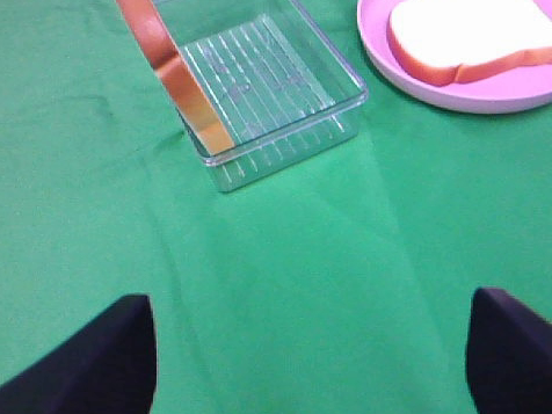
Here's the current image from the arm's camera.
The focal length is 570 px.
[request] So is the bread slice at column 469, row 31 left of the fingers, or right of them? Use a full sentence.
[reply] In this image, the bread slice at column 469, row 31 sits on the gripper's right.
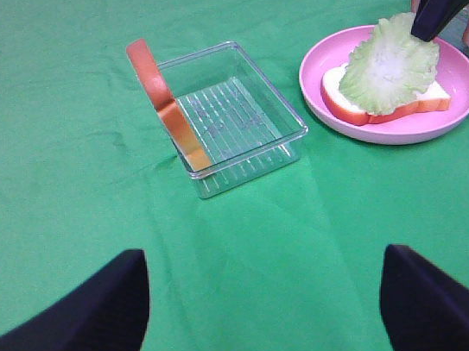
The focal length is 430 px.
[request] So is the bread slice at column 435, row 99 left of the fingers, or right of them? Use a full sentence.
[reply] In this image, the bread slice at column 435, row 99 sits on the gripper's right.
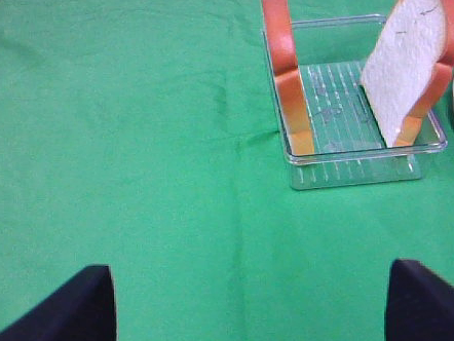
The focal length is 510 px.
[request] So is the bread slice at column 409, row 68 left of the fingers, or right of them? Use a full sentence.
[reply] In this image, the bread slice at column 409, row 68 sits on the gripper's right.
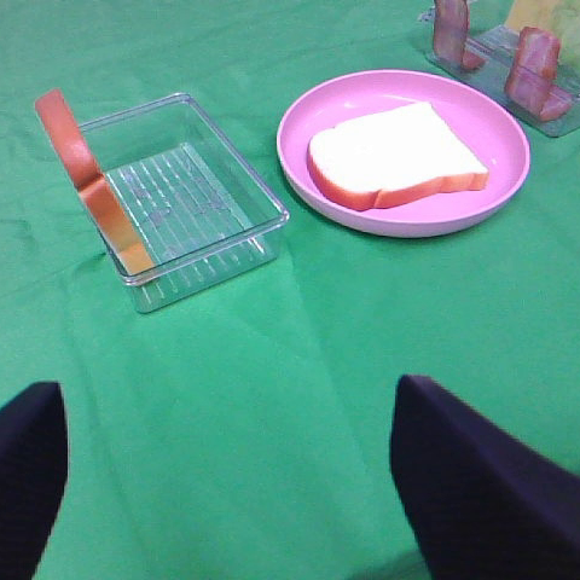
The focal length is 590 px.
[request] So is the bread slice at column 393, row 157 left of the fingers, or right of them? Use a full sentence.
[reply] In this image, the bread slice at column 393, row 157 sits on the gripper's right.
